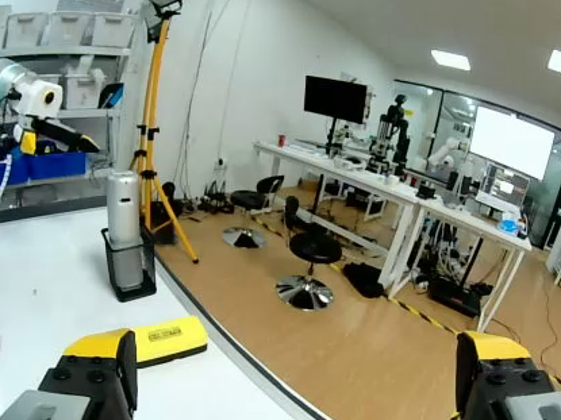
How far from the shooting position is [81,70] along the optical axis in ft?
4.377

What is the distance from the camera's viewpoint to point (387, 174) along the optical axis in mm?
2078

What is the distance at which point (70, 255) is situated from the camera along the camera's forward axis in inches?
17.85

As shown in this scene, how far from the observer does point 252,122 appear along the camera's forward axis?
3144mm

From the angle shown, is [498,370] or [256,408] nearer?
[498,370]

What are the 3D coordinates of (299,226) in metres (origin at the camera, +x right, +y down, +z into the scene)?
(0.167, 0.143, 2.517)

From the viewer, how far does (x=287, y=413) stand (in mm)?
270

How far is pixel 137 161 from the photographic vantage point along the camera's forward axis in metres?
2.098

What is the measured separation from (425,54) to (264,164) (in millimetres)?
3325

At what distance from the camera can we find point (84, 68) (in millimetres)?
1341

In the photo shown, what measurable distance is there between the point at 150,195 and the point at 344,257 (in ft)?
5.368

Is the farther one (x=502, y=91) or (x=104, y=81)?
(x=502, y=91)

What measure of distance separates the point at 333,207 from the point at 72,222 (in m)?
3.234

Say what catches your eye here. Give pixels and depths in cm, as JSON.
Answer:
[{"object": "probe", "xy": [123, 211], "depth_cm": 36.9}, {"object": "eraser", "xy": [157, 343], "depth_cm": 30.3}]

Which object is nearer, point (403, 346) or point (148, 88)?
point (403, 346)

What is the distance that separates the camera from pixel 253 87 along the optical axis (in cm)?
298.1

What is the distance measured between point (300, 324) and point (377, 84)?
15.877ft

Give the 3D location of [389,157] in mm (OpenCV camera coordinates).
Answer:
(1547, -755, 3793)
